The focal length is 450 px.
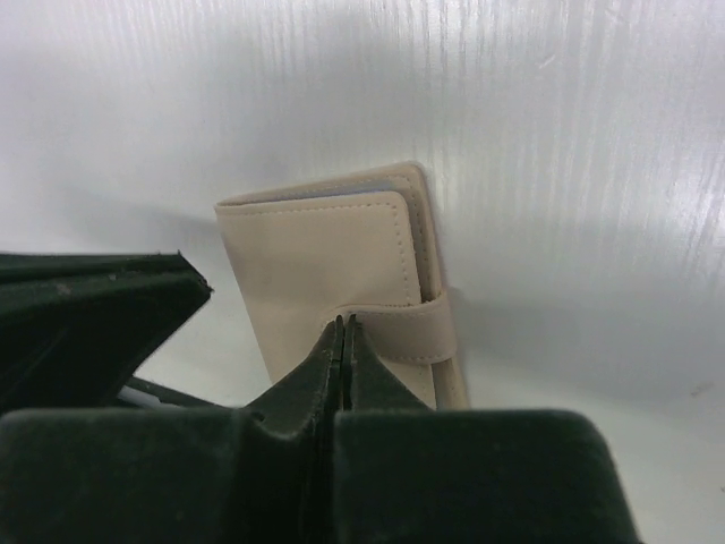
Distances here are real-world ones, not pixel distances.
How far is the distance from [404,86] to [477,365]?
3.69 inches

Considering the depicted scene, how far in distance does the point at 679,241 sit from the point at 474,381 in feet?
0.251

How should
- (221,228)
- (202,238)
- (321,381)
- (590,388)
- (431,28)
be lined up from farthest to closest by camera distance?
(202,238) → (221,228) → (590,388) → (431,28) → (321,381)

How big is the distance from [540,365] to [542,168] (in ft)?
0.209

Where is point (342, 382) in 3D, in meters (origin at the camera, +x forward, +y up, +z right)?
(0.095, -0.023, -0.005)

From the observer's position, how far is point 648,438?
13.9cm

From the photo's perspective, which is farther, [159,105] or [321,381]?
[159,105]

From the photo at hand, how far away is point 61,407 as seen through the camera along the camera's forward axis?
0.378 ft

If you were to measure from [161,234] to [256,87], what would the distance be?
0.084m

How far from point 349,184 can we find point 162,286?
0.064 metres

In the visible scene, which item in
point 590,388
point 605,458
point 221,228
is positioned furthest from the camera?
point 221,228

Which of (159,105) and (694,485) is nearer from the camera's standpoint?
(694,485)

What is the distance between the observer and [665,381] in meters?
0.130

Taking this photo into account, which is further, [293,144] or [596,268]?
[293,144]

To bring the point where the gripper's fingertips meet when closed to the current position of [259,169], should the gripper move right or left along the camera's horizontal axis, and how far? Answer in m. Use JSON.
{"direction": "left", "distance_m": 0.032}

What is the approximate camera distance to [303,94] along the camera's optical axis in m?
0.142

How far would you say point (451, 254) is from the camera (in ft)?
0.466

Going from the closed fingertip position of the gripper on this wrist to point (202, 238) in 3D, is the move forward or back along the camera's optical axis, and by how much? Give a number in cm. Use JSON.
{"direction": "forward", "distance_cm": 3.7}

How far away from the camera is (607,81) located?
10.7cm

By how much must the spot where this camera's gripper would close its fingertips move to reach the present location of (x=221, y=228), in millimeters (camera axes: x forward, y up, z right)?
(13, 36, -46)

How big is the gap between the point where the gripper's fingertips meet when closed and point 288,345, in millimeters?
35

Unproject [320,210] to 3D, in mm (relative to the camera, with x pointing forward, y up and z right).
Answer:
(143, 21, -15)

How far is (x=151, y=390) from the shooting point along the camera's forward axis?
0.823ft

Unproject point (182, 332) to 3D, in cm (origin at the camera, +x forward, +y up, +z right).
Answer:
(21.7, -2.8, -8.9)

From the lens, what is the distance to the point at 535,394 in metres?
0.149

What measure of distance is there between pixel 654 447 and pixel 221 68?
18.8 cm

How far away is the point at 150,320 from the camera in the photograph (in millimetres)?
124
